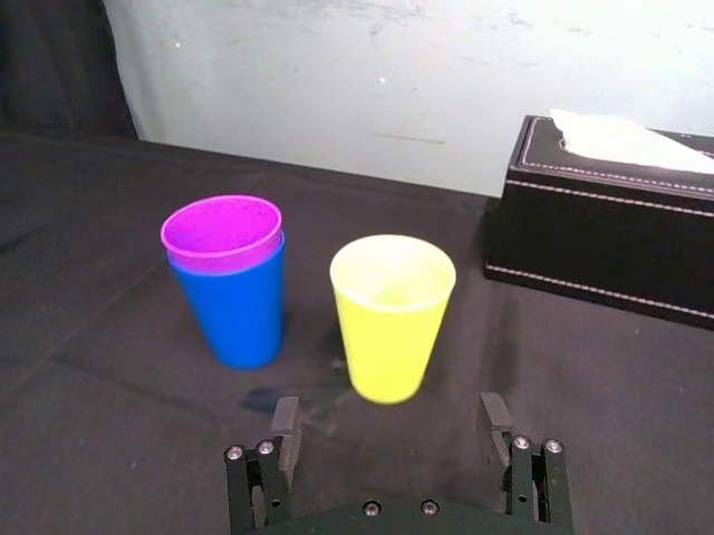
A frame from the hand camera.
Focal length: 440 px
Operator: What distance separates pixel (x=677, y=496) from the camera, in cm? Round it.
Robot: 21
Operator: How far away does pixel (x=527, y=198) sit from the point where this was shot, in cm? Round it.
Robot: 30
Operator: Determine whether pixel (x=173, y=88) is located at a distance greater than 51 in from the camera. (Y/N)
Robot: N
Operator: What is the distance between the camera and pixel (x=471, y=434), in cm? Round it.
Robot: 24
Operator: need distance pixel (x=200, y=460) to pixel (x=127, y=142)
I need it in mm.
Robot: 518
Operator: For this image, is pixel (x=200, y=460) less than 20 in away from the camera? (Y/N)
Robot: Y
